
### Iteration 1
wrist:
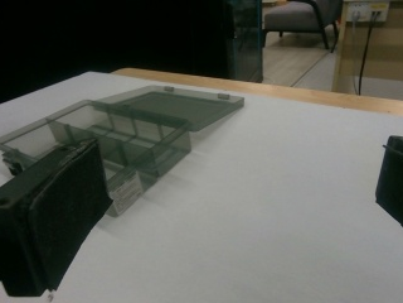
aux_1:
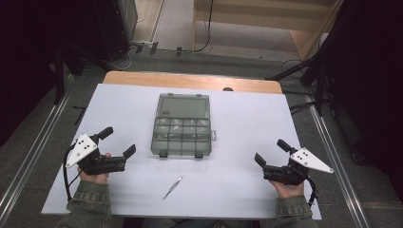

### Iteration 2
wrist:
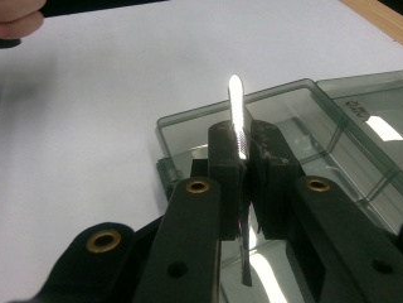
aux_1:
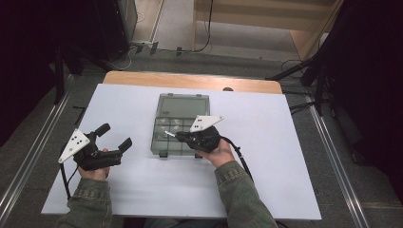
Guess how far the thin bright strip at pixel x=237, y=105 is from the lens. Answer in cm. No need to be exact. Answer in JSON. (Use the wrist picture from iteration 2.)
{"estimate_cm": 10}
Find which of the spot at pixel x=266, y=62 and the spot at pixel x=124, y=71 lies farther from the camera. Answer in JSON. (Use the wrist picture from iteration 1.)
{"estimate": "spot at pixel x=266, y=62"}
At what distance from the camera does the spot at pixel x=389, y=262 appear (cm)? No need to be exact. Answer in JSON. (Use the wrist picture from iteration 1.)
{"estimate_cm": 18}
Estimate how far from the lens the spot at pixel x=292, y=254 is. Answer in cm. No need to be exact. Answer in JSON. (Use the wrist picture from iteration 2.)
{"estimate_cm": 8}
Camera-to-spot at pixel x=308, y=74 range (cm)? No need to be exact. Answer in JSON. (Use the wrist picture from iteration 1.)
{"estimate_cm": 239}
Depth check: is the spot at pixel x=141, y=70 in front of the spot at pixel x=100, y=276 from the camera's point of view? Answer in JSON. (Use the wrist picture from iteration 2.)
{"estimate": false}
